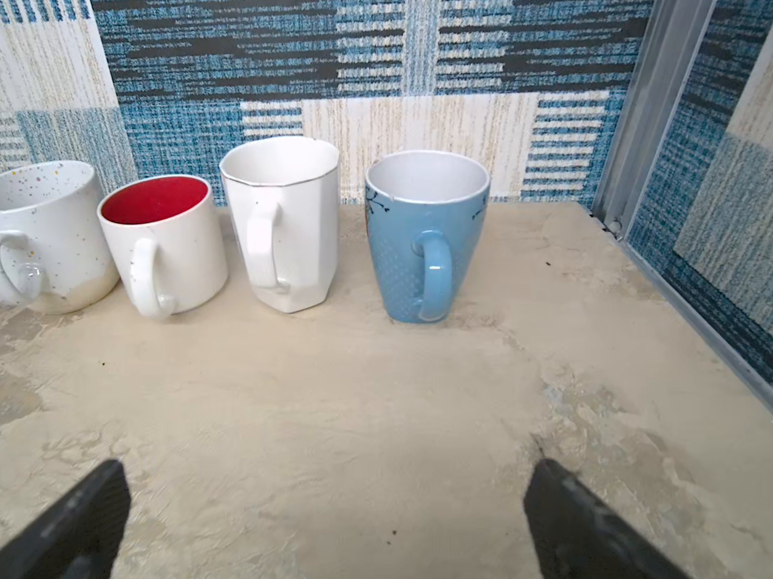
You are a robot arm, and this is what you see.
Q1. If I nudge the speckled mug at (41, 258) away from the blue mug at (405, 220), which way does it travel in the photo, left or right?
A1. left

Q2. Poking the red-lined mug at (183, 223) so it moves away from the image's vertical centre line: left or right side?
A2. right

Q3. Which way could the white faceted mug at (305, 255) slide in the image and risk hitting the red-lined mug at (183, 223), left or right?
A3. left

Q4. The arm sets a ruler down so it separates the speckled mug at (41, 258) from the white faceted mug at (305, 255). Which side of the ruler is the speckled mug at (41, 258) on in the image, left or right?
A4. left

